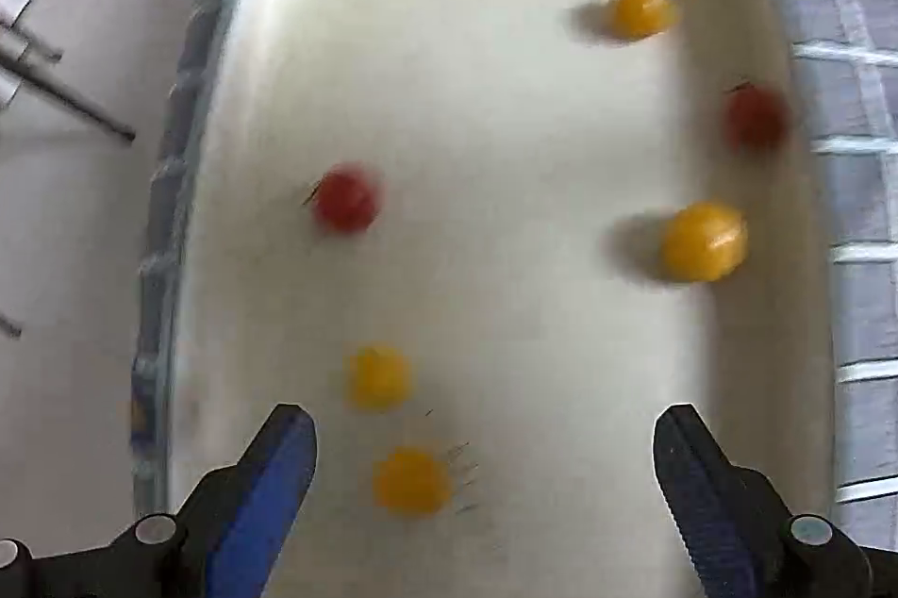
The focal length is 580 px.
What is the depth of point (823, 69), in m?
0.19
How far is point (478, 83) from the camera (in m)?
0.20
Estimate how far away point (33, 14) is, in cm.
102.7
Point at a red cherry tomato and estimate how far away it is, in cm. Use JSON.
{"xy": [344, 201], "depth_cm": 18.0}
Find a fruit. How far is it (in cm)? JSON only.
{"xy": [706, 235], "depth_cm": 16.2}
